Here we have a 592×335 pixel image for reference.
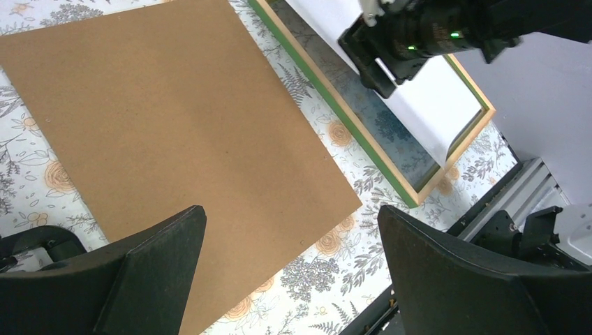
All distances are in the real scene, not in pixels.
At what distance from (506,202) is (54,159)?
73.6 cm

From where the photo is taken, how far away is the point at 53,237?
0.951 ft

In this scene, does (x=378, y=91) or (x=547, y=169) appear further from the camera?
(x=547, y=169)

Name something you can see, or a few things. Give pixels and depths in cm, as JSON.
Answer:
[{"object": "board", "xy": [160, 118], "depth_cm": 38.5}]

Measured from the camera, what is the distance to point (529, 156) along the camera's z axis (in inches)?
27.34

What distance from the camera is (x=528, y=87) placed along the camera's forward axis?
25.04 inches

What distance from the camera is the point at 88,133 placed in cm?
34.7

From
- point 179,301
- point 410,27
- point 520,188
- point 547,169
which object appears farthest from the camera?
point 547,169

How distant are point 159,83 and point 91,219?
0.620 ft

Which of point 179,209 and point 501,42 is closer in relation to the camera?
point 501,42

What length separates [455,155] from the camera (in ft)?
1.796

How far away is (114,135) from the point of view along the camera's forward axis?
0.358m

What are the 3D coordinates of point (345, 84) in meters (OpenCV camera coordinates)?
(0.084, -0.149, 0.521)

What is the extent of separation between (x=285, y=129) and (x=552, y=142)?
2.003 ft

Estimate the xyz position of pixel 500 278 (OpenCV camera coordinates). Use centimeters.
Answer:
(4.2, 2.2, 6.2)

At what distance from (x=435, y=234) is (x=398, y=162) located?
436 mm

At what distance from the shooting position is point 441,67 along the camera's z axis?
638 mm

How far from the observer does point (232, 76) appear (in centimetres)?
44.1
